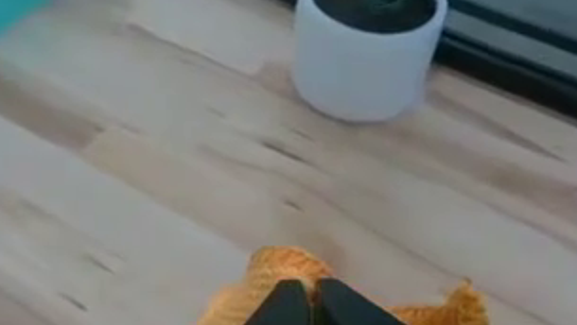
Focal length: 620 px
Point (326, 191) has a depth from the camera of 0.398 m.
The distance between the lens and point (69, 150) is 0.400 m.
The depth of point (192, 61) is 0.467 m.
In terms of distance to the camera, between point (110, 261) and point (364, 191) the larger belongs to point (364, 191).
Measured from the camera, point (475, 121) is 0.455 m away.
